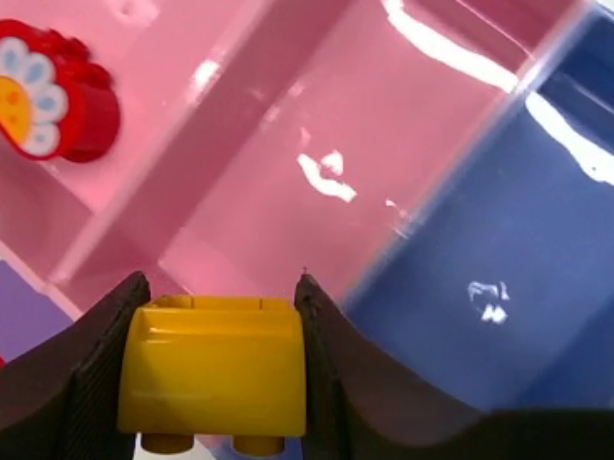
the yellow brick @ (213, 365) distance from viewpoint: 4.3 inches
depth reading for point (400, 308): 10.1 inches
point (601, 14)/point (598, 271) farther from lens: point (598, 271)
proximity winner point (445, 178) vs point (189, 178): point (445, 178)
